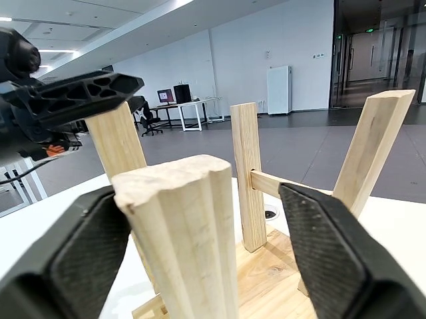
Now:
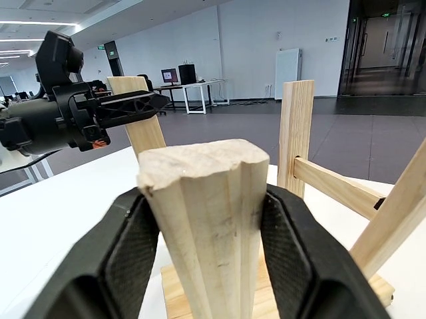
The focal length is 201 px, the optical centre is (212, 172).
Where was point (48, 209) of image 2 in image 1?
[30, 234]
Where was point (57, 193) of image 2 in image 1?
[42, 217]
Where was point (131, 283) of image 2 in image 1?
on the gripper
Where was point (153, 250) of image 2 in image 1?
on the gripper
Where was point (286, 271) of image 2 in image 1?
on the gripper
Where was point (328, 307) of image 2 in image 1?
on the gripper
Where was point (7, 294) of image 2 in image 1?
out of view
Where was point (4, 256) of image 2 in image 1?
out of view
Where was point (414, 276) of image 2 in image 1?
hidden
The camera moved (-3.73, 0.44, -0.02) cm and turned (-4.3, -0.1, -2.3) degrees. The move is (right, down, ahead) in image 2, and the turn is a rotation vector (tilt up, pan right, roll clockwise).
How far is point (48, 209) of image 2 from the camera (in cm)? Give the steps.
Same point in image 1: (30, 234)
Lens distortion: small
With the camera's turn undone = (30, 234) rotated by (4.3, 0.1, 2.3) degrees = (32, 211)
Shift in x = 32 − 48 = -16 px
Pixels from centre = 32 − 212 = -180 px
Depth = (focal length × move right − pixels from centre × move ahead) ÷ shift = (201 × (-3.73) − (-180) × (-0.02)) ÷ (-16) = (-749.73 − 3.6) ÷ (-16) = -753.33 ÷ (-16) = 47.1 cm
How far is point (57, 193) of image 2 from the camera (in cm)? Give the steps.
Same point in image 1: (42, 217)
Lens distortion: small
With the camera's turn undone = (42, 217) rotated by (4.3, 0.1, 2.3) degrees = (43, 195)
Shift in x = 43 − 57 = -14 px
Pixels from centre = 43 − 212 = -169 px
Depth = (focal length × move right − pixels from centre × move ahead) ÷ shift = (201 × (-3.73) − (-169) × (-0.02)) ÷ (-14) = (-749.73 − 3.38) ÷ (-14) = -753.11 ÷ (-14) = 53.8 cm
